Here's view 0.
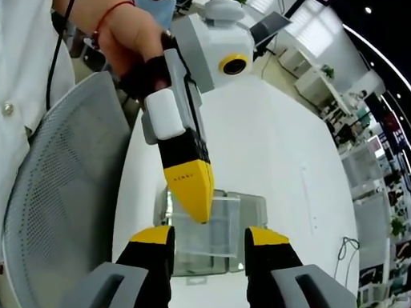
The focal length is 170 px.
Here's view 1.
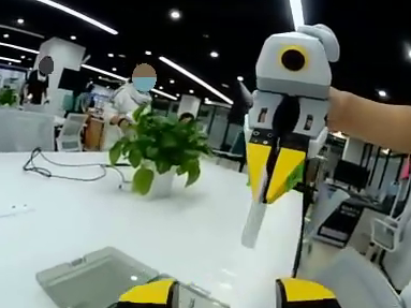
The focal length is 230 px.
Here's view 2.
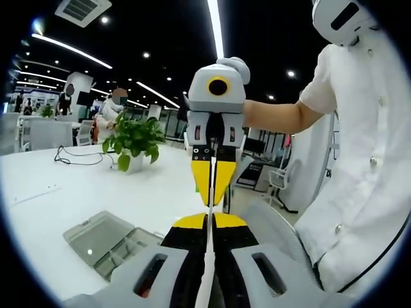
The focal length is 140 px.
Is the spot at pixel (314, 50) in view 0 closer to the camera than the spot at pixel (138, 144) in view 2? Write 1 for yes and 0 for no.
0
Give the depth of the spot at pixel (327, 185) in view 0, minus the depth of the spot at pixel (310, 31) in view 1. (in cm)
42.1 centimeters.
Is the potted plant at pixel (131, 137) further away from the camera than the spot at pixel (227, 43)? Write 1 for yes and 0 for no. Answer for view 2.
0
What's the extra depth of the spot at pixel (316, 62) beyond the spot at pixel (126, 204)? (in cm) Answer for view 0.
362.2 centimeters.
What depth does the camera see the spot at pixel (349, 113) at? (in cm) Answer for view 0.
269.6 centimeters.
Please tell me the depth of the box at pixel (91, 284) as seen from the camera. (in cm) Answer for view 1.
24.9 centimeters.
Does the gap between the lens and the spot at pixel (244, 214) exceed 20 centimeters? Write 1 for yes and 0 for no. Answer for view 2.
1
